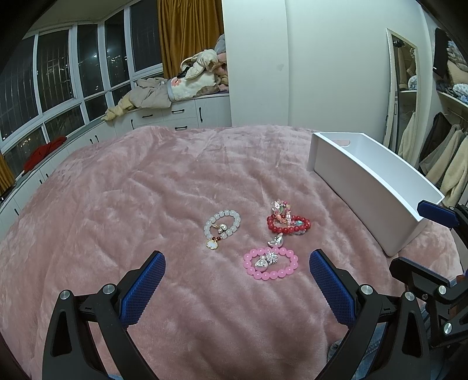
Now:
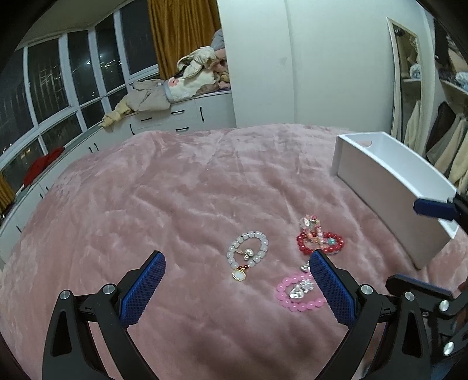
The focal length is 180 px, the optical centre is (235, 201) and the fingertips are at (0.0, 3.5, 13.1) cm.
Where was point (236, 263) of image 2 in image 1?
[211, 235]
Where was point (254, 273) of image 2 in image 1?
[226, 243]
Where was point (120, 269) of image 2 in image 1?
[112, 235]
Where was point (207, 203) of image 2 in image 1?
[193, 187]
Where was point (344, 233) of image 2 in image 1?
[312, 217]
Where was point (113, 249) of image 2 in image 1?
[107, 219]
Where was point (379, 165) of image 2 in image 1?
[355, 163]
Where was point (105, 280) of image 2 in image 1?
[98, 245]
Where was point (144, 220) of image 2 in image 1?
[138, 198]
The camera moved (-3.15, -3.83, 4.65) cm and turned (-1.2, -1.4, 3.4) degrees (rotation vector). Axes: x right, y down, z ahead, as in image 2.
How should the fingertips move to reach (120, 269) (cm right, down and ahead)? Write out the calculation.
In image 1: (112, 235)
Lens distortion: too large to triangulate
Depth ≈ 23.5 cm
Right of the camera ≈ -18.7 cm
Down from the camera ≈ 11.1 cm
Offset = (right, down, depth) − fingertips = (-18.7, 11.1, 23.5) − (0.0, 3.5, 13.1) = (-18.7, 7.6, 10.4) cm
If I closed now, would that point be between the fingertips? no
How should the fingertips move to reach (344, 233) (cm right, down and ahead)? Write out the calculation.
In image 1: (312, 217)
Lens distortion: too large to triangulate
Depth ≈ 25.4 cm
Right of the camera ≈ 18.0 cm
Down from the camera ≈ 5.3 cm
Offset = (right, down, depth) − fingertips = (18.0, 5.3, 25.4) − (0.0, 3.5, 13.1) = (18.0, 1.8, 12.3) cm
If I closed now, would that point be between the fingertips? no
